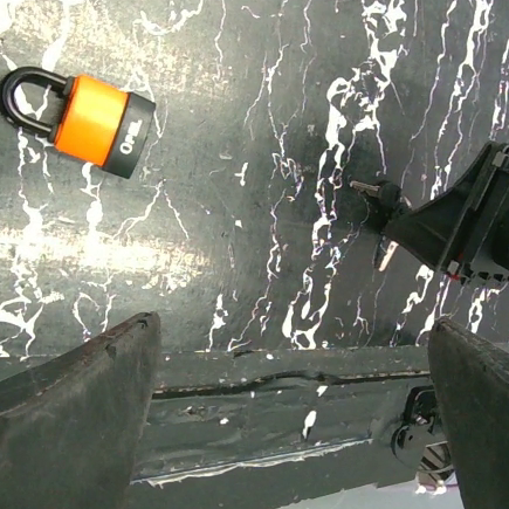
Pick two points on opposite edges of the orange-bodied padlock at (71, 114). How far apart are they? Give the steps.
True span: about 4.1 cm
Endpoints: (58, 150), (86, 76)
Span in the image = sqrt((86 - 58)^2 + (150 - 76)^2) = 79 px
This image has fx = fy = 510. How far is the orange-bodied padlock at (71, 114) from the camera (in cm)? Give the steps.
Depth = focal length * true span / span in the image = 510 * 4.1 / 79 = 26.5 cm
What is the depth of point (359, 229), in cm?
42.5
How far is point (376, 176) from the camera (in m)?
0.419
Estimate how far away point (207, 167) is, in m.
0.333
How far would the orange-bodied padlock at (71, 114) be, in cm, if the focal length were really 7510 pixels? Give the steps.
Depth = focal length * true span / span in the image = 7510 * 4.1 / 79 = 389.8 cm
